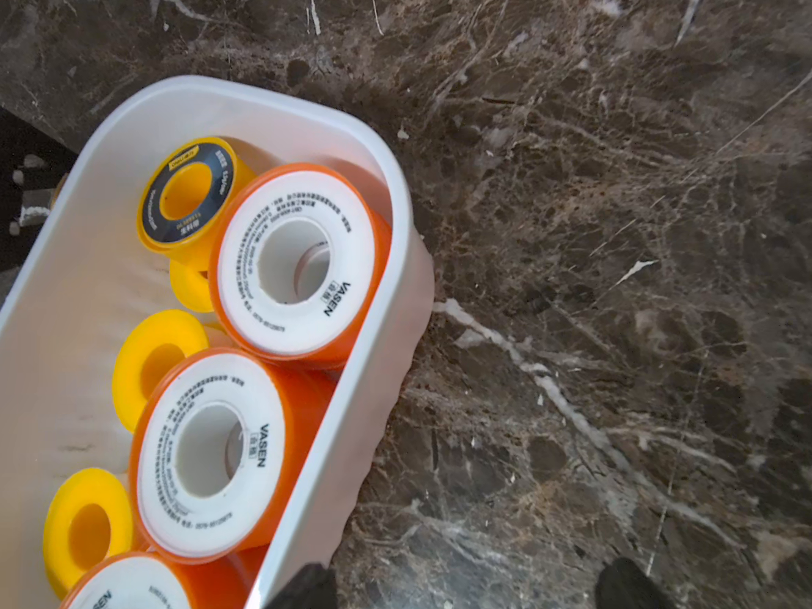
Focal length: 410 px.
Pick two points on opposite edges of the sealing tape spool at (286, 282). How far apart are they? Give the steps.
Physical size ≈ 7.2 cm
Opposite edges: (258, 355), (332, 170)
Size in pixels = √((332 − 258)² + (355 − 170)²) = 199 px
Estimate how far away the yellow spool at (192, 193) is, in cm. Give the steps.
Physical size ≈ 5.6 cm
Opposite edges: (162, 254), (221, 138)
Size in pixels = √((221 − 162)² + (254 − 138)²) = 130 px
Depth = focal length × physical size / size in pixels = 410 × 5.6 / 130 = 17.7 cm
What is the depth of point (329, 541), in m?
0.164
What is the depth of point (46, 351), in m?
0.183
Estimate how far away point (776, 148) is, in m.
0.172
